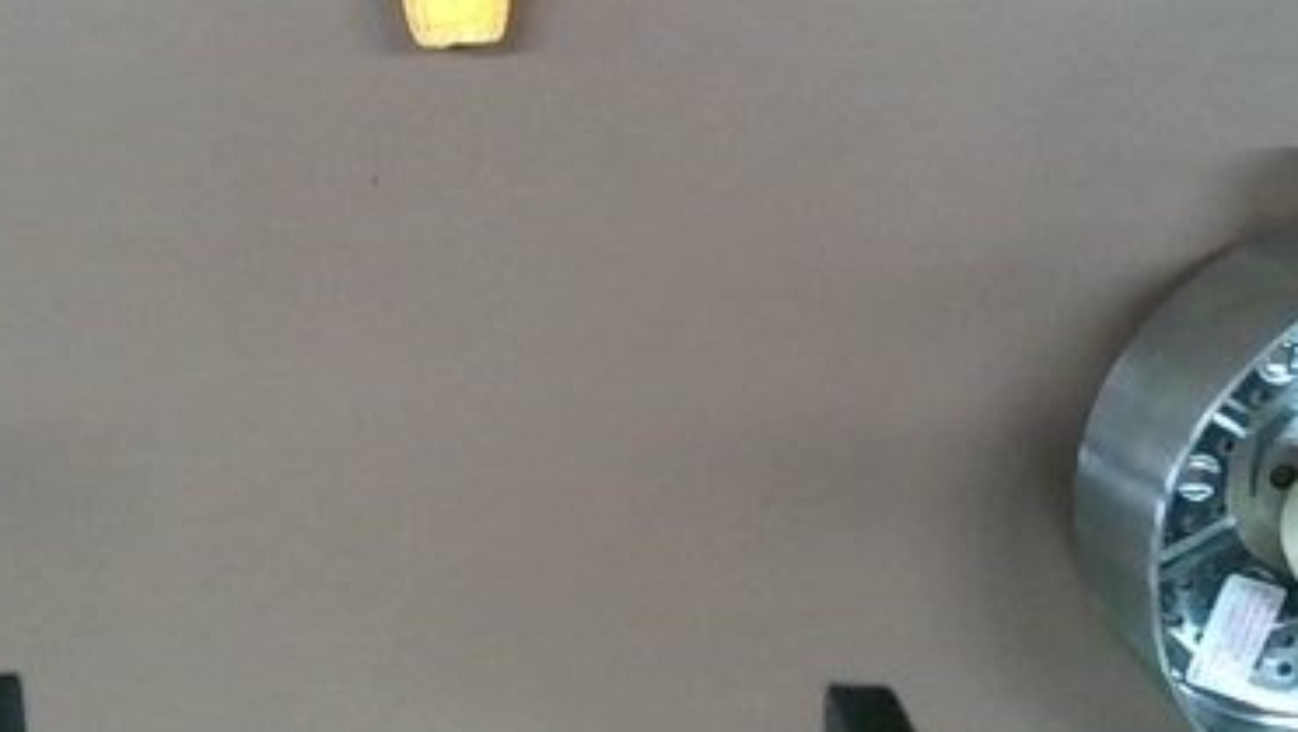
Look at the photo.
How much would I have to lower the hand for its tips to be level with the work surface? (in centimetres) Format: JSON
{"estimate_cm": 41}
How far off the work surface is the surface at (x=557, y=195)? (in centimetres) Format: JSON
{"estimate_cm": 0}
